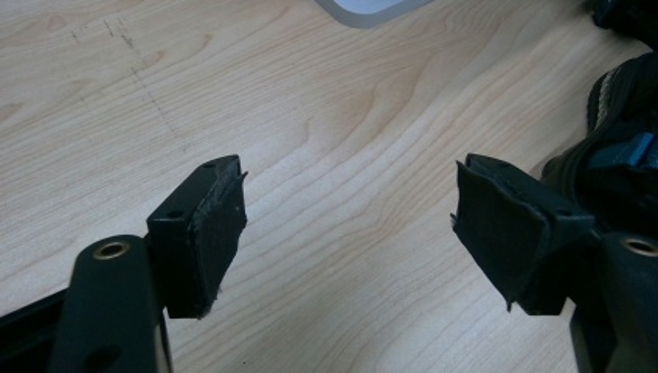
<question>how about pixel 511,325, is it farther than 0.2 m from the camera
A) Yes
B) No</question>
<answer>B) No</answer>
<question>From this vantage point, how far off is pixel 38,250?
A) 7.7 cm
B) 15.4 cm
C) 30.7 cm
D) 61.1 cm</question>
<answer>B) 15.4 cm</answer>
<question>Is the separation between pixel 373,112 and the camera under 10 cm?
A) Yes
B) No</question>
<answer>B) No</answer>
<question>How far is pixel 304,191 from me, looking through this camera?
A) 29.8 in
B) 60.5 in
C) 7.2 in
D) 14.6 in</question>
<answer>C) 7.2 in</answer>
